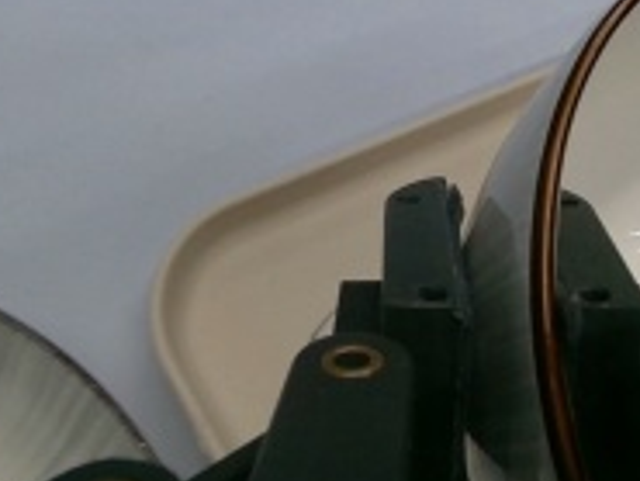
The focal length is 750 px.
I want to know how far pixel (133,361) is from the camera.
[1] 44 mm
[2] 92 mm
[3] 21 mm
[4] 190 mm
[4] 190 mm
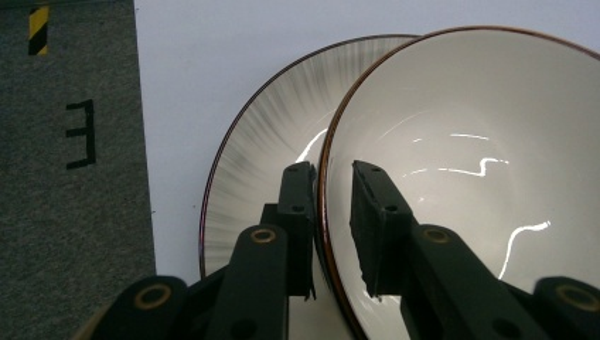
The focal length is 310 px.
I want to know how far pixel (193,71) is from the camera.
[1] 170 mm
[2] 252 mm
[1] 170 mm
